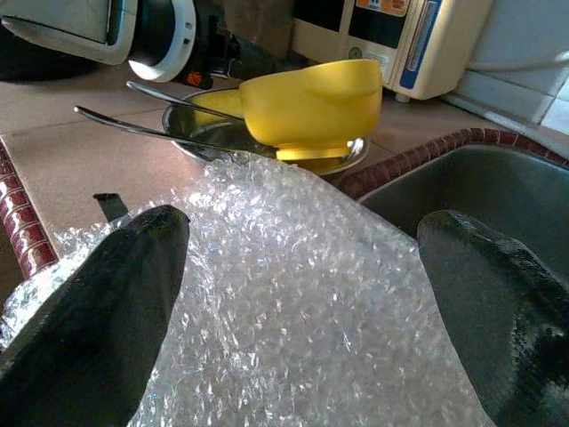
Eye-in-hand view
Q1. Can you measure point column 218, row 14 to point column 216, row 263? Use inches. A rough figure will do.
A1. about 7 in

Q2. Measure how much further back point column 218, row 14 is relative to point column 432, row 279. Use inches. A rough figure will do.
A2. about 6 in

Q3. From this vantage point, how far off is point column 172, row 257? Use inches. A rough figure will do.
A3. about 3 in

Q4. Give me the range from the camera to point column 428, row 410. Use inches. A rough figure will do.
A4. about 4 in

